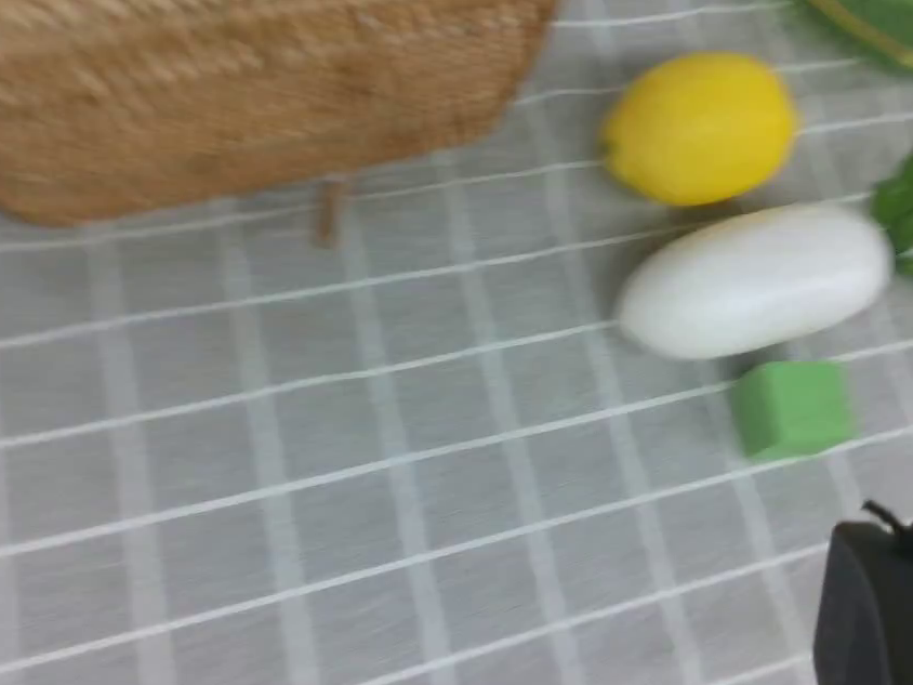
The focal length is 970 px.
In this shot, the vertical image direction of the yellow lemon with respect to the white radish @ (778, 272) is up.
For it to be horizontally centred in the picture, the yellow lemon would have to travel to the left.
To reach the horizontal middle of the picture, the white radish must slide left.
